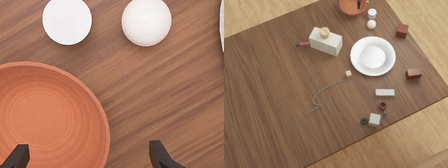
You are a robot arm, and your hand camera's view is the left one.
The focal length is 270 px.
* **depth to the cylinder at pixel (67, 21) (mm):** 218
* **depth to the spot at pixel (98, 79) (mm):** 265
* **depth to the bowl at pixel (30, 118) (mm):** 267
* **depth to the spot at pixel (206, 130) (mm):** 288
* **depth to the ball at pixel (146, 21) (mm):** 212
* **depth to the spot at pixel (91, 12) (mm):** 248
